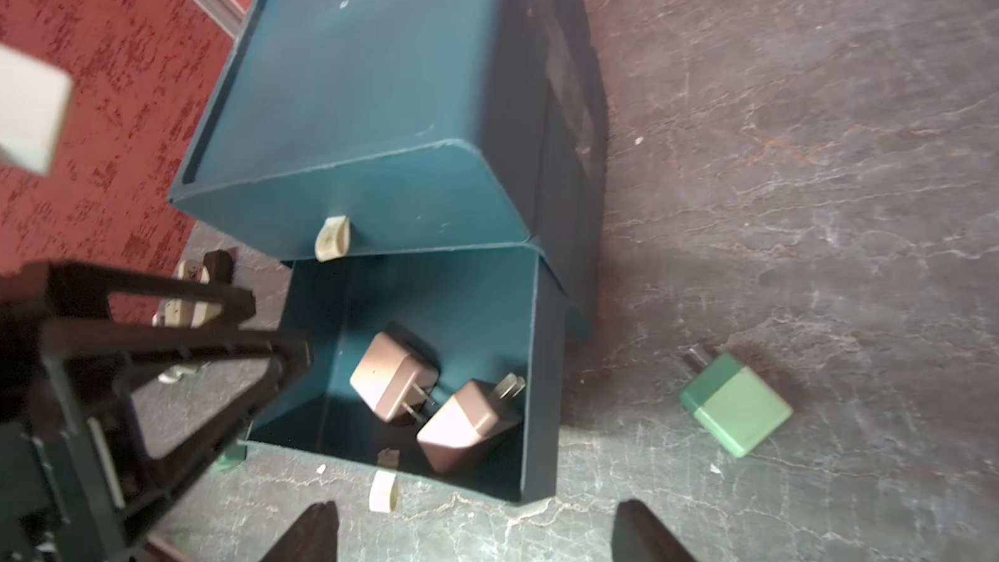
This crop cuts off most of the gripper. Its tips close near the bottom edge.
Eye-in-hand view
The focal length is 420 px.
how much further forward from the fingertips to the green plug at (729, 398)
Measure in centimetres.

Roughly 13.6 centimetres.

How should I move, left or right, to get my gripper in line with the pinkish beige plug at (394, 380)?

From what I can see, left.

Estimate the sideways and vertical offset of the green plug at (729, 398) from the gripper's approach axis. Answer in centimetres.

The alignment correction needed for the green plug at (729, 398) in the gripper's own frame is 15.3 centimetres to the right and 7.9 centimetres down.

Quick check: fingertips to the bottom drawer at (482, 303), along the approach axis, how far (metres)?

Approx. 0.190 metres.

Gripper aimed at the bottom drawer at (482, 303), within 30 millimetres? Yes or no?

No.

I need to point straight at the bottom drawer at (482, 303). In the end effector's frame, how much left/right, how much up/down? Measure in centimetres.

To line the gripper up with the bottom drawer at (482, 303) in its own frame, it should move 0.7 centimetres to the right and 5.0 centimetres down.

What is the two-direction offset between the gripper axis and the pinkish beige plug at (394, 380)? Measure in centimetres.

The gripper should go 4.8 centimetres to the left and 8.0 centimetres down.

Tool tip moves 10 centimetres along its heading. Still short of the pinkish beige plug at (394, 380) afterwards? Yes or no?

Yes.

